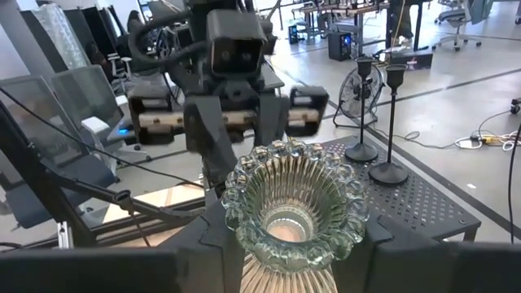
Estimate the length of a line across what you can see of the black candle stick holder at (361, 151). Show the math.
Physical size ≈ 21.0 cm
Edges: (361, 57), (361, 162)
Size in the image = 162 - 57 = 105 px
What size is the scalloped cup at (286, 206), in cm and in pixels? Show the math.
Physical size ≈ 4.0 cm
Edges: (226, 218), (364, 193)
Size in the image = √((364 - 226)² + (218 - 193)²) = 140 px
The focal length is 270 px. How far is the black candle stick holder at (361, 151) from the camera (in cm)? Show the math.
Distance from the camera = focal length · physical size / size in the image = 270 · 21.0 / 105 = 54.0 cm
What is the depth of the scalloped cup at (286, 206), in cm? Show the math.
Distance from the camera = focal length · physical size / size in the image = 270 · 4.0 / 140 = 7.7 cm
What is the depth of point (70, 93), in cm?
238.9
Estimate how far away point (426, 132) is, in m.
2.40
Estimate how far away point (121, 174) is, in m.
2.62
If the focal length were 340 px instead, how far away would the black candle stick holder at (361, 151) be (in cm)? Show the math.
Distance from the camera = focal length · physical size / size in the image = 340 · 21.0 / 105 = 68.0 cm
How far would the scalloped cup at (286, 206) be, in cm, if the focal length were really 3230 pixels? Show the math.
Distance from the camera = focal length · physical size / size in the image = 3230 · 4.0 / 140 = 92.3 cm
